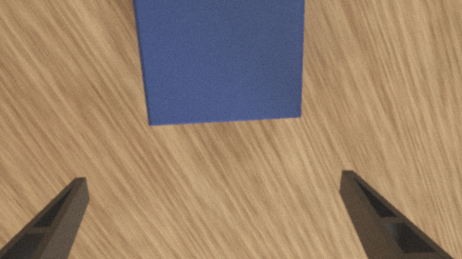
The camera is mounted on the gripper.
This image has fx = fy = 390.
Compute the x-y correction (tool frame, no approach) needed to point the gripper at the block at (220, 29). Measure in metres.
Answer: 0.001 m to the right, 0.045 m up
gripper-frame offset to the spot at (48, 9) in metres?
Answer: 0.055 m to the left, 0.042 m up, 0.042 m forward
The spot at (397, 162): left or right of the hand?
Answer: Right
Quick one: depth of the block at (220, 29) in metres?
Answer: Around 0.092 m
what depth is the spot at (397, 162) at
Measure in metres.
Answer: Around 0.159 m
